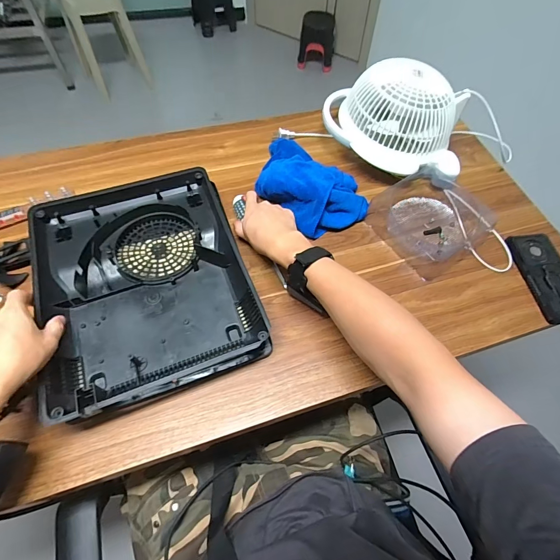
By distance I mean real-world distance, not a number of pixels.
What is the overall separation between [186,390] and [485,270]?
1.684 feet

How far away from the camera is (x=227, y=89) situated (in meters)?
2.294

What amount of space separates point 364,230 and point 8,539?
0.892 meters

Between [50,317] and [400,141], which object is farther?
[400,141]

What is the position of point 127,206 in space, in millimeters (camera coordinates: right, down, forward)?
(-248, -119, 594)

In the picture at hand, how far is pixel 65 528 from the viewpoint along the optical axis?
0.473m

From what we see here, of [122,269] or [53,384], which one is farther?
[122,269]

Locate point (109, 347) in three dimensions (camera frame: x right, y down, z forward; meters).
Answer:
(-0.229, 0.092, 0.491)

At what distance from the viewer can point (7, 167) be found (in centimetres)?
69.7

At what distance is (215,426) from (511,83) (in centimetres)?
92.5

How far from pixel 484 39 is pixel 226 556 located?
3.907 ft

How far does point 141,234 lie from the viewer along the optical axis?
1.928 ft

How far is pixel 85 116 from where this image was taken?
2.151 m

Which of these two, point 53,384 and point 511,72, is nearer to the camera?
point 53,384

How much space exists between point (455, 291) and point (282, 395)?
32.6 cm

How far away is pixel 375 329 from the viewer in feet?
1.251

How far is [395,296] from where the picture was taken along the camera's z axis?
0.556 m

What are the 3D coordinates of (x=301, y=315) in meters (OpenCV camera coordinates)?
(0.033, 0.054, 0.532)

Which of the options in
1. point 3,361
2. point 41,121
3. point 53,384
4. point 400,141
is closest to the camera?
point 3,361

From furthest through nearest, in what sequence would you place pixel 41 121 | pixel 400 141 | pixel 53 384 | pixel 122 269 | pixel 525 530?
pixel 41 121 > pixel 525 530 > pixel 400 141 > pixel 122 269 > pixel 53 384

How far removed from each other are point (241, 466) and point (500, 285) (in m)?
0.524

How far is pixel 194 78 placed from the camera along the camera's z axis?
7.521ft

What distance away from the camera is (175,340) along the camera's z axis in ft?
1.618
